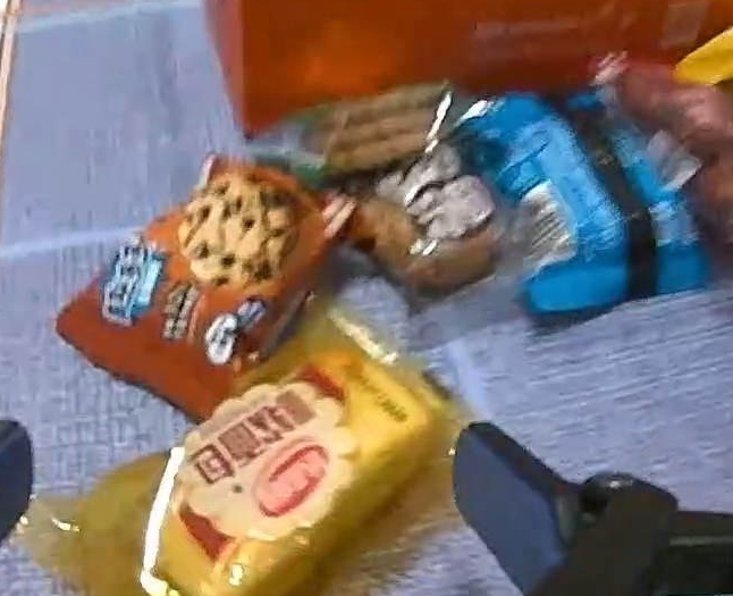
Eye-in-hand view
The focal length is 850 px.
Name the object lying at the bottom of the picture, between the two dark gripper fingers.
It is a shiny yellow snack packet with red lettering on a pale label.
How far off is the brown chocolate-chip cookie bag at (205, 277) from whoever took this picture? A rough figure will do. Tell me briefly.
The distance from the camera to the brown chocolate-chip cookie bag at (205, 277) is 0.23m.
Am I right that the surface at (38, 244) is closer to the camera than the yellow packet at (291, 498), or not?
Nope
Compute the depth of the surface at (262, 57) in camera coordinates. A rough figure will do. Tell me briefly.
From the lens, the surface at (262, 57) is about 0.28m away.
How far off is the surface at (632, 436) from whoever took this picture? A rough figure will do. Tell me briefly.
From where the picture was taken, the surface at (632, 436) is about 0.24m away.
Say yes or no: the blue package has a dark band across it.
Yes, it does.
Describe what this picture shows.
Several packaged snacks, including a yellow packet, a reddish-brown bag with a cookie on it and a bright blue package, lie on a greyish surface in front of a large orange object, with dark gripper fingers at the lower edges.
